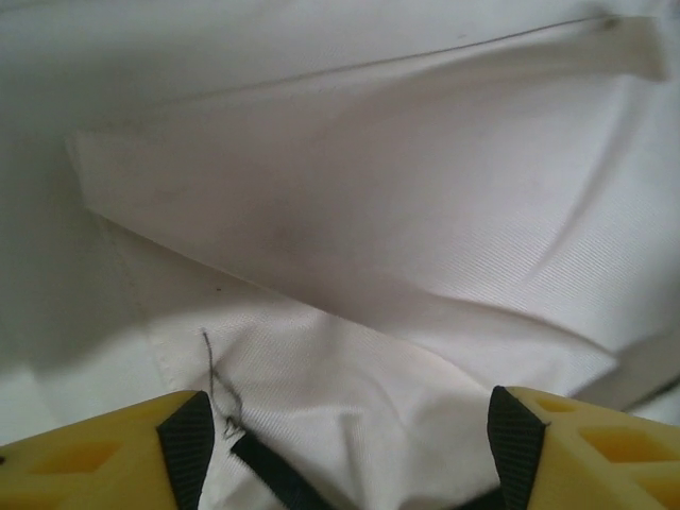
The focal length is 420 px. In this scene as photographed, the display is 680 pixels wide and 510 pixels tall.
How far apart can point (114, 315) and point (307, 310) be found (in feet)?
0.190

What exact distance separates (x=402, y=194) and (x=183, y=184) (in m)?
0.069

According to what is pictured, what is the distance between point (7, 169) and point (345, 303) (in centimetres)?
10.1

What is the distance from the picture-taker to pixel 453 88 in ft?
0.469

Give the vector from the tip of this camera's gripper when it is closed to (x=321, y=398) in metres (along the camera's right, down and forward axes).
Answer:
(-0.009, 0.011, 0.037)

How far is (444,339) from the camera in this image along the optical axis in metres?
0.148

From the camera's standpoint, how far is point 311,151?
0.130 m

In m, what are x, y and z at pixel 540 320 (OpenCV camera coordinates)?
(0.073, 0.024, 0.152)

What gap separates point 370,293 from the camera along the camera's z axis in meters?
0.139

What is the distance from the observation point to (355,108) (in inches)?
5.24

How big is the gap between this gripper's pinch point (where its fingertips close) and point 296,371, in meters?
0.041

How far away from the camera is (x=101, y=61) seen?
0.353 feet

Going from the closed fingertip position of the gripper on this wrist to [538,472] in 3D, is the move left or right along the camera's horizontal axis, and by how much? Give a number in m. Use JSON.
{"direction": "right", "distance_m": 0.033}

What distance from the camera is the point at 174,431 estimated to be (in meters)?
0.076

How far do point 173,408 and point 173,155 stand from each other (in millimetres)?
74

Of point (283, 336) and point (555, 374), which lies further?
point (555, 374)

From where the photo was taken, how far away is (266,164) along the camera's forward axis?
4.99 inches

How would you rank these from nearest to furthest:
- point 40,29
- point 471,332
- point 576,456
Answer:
point 576,456 → point 40,29 → point 471,332

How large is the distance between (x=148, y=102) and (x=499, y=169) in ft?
0.384

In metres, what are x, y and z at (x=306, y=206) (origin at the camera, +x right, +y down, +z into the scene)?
(-0.012, -0.015, 0.131)

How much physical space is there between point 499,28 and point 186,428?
16.0cm

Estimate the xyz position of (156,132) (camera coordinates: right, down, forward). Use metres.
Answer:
(-0.054, -0.036, 0.119)

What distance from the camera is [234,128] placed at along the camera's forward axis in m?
0.124

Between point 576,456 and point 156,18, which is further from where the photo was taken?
point 156,18

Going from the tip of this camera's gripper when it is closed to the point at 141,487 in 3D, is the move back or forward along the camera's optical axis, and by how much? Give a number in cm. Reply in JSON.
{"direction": "back", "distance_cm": 2.9}

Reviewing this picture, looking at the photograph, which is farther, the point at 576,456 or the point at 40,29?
the point at 40,29

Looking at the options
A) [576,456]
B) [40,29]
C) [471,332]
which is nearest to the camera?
[576,456]
